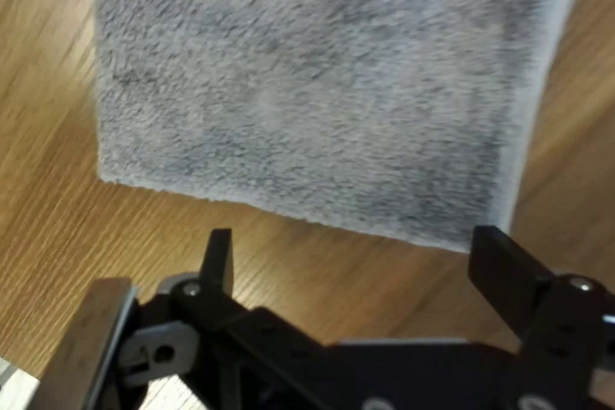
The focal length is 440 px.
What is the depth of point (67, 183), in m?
0.219
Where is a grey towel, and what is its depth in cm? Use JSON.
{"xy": [318, 100], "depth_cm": 18.8}
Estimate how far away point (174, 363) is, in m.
0.107
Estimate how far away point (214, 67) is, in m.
0.188
